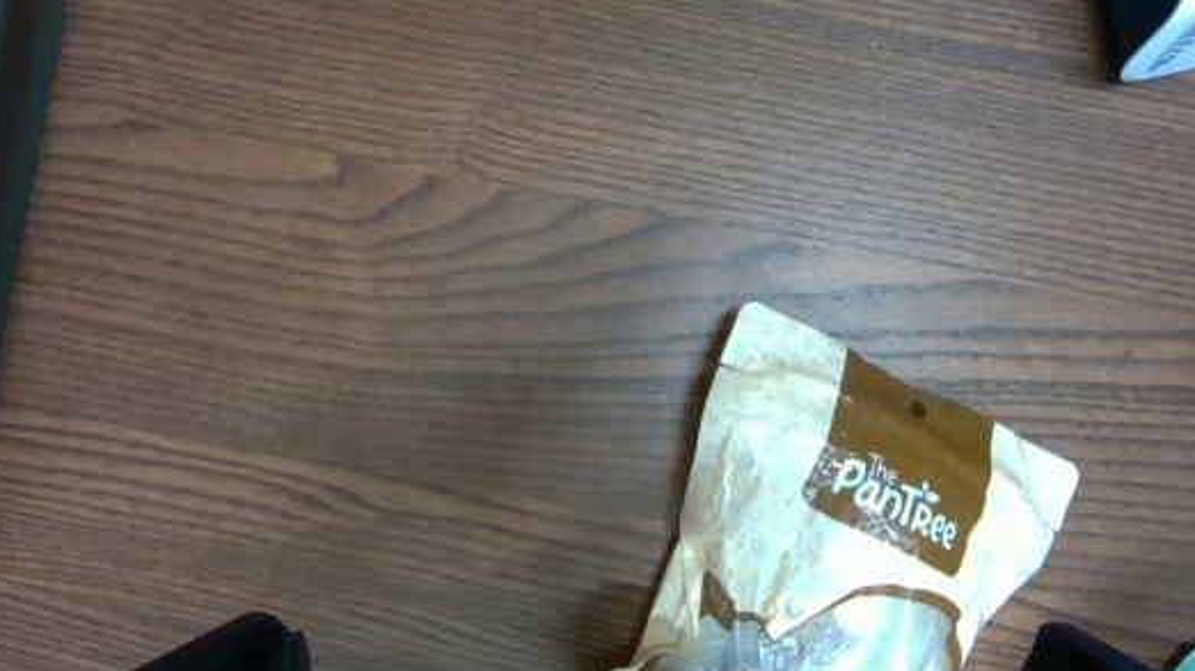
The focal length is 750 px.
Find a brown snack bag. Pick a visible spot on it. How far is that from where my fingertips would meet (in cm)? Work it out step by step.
Where the fingertips would meet: at (643, 659), depth ≈ 9.5 cm
Brown snack bag: at (873, 504), depth ≈ 26.0 cm
Forward = object depth − fingertip depth = 26.0 − 9.5 = 16.5 cm
Right of the fingertips ≈ 7.9 cm
Down from the fingertips ≈ 0.4 cm
Straight-line distance = √(forward² + right² + down²) = √(16.5² + 7.9² + 0.4²) = 18.3 cm
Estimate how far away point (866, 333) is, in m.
0.297
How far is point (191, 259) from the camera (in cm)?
29.7
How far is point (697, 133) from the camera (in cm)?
29.7
